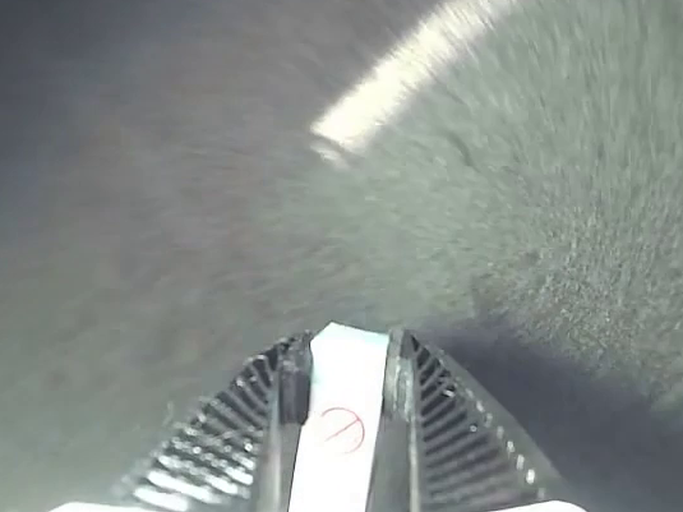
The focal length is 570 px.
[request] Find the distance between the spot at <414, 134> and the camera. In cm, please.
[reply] Depth: 15.6 centimeters.
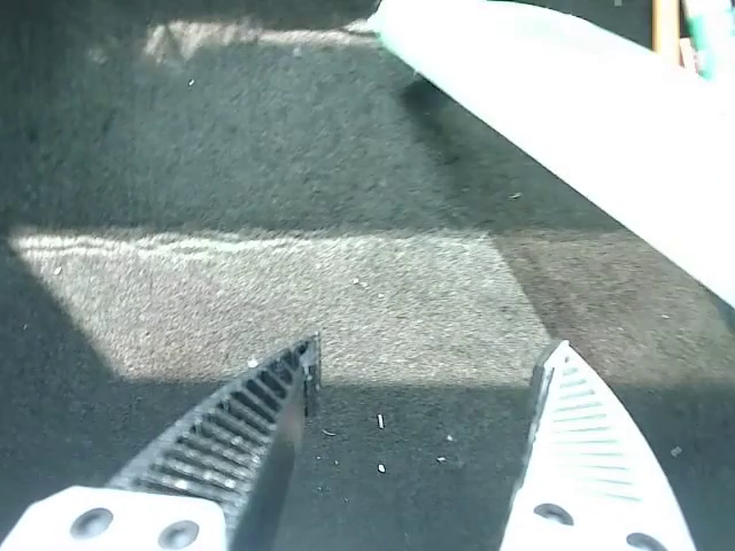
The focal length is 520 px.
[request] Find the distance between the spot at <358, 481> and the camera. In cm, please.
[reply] Depth: 28.3 centimeters.
